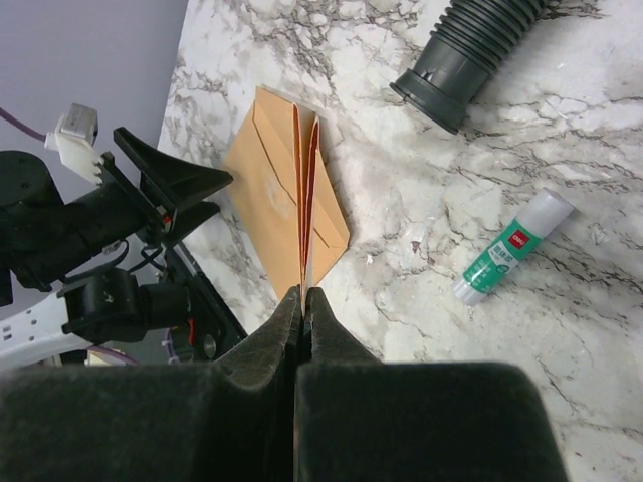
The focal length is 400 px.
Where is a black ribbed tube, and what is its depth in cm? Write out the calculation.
Position in the image: (476, 34)
Opposite edges: (437, 23), (497, 65)
Apparent size = sqrt((497 - 437)^2 + (65 - 23)^2) = 73 px
True size ≈ 4.3 cm
Depth = focal length * true size / apparent size = 400 * 4.3 / 73 = 23.6 cm
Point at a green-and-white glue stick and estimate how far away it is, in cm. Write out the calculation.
Position in the image: (539, 218)
Opposite edges: (459, 298), (560, 197)
Apparent size = sqrt((560 - 459)^2 + (298 - 197)^2) = 143 px
True size ≈ 8.2 cm
Depth = focal length * true size / apparent size = 400 * 8.2 / 143 = 22.9 cm
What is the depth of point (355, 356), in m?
0.082
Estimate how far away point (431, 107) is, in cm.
23.3
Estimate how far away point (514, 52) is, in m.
0.241
